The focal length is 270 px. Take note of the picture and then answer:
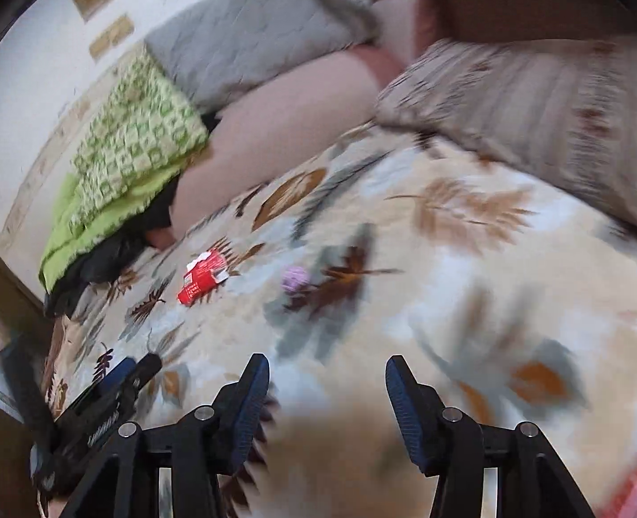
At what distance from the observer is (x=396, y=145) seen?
437mm

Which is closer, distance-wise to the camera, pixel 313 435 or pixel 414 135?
pixel 313 435

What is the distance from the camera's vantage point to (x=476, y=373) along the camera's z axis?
0.155 meters

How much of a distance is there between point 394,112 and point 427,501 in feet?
1.889

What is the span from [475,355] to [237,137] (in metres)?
0.610

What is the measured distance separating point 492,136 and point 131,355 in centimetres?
63.9

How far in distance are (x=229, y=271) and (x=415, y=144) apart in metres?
0.358

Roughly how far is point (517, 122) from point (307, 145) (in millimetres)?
439

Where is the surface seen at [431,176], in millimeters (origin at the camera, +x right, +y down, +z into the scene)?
(147, -112, 328)

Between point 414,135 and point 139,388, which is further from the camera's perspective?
point 414,135

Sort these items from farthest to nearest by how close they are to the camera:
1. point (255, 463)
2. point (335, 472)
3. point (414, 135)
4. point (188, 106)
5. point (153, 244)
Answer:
1. point (153, 244)
2. point (188, 106)
3. point (414, 135)
4. point (255, 463)
5. point (335, 472)

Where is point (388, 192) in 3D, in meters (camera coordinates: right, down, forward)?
(0.089, -0.086, 0.337)

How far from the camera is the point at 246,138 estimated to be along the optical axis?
0.566m

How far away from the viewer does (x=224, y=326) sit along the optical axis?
308mm

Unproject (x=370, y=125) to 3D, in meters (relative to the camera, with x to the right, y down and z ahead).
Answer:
(0.116, -0.310, 0.568)

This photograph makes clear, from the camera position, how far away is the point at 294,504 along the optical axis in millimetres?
135

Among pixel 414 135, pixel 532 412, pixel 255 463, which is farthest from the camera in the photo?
pixel 414 135

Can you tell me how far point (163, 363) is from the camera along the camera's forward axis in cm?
30.7

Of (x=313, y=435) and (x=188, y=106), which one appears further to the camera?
(x=188, y=106)

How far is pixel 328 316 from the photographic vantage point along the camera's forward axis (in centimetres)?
25.7

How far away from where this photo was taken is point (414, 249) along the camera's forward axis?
0.263 m

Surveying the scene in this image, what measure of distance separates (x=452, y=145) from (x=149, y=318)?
566 millimetres

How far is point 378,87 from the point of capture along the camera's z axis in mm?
551
